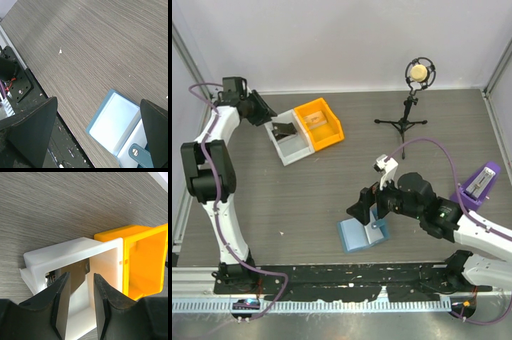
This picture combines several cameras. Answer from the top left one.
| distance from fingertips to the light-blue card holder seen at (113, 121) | 14 cm |
